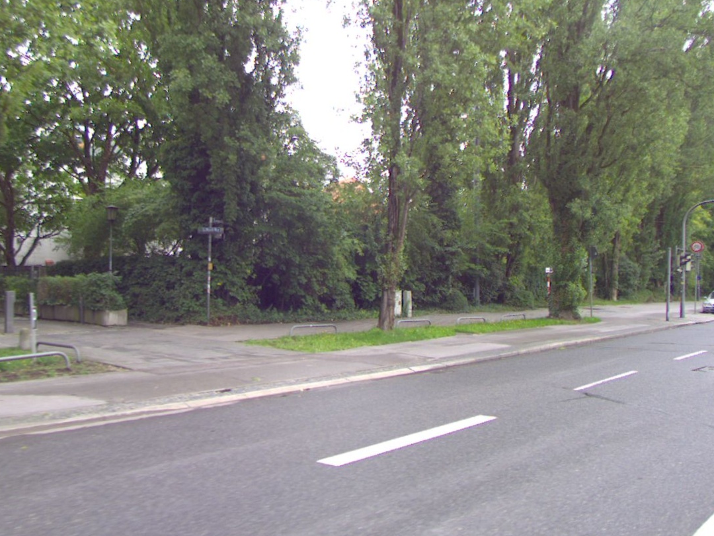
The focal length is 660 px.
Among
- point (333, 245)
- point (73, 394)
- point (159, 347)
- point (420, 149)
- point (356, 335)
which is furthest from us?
point (333, 245)

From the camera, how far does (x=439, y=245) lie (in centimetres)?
3081

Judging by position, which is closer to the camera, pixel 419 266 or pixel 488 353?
pixel 488 353

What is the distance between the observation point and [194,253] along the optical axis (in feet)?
71.7

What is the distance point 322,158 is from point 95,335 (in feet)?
41.6

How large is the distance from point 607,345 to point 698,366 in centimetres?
521

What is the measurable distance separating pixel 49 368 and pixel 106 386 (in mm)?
1915

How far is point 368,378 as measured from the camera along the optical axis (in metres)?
11.5

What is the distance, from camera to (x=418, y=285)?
30318 mm

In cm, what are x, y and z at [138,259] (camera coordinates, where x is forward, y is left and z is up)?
(2385, 820, 32)

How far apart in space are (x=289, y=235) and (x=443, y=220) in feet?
31.8

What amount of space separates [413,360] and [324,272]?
12.3m

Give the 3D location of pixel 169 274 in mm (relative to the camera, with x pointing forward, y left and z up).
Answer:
(22063, 6477, -189)

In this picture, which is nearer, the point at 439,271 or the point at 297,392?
the point at 297,392

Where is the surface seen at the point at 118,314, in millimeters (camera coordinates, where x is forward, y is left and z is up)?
(19801, 7485, -1397)

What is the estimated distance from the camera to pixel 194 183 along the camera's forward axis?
21754 millimetres

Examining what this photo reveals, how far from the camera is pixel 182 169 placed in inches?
862

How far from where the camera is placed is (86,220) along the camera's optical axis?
25.3 metres

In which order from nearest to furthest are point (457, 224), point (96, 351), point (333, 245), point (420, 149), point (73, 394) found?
1. point (73, 394)
2. point (96, 351)
3. point (420, 149)
4. point (333, 245)
5. point (457, 224)

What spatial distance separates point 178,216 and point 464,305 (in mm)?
15990

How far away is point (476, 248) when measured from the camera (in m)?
35.6

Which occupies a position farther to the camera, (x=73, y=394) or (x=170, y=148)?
(x=170, y=148)

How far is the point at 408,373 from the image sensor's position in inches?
489
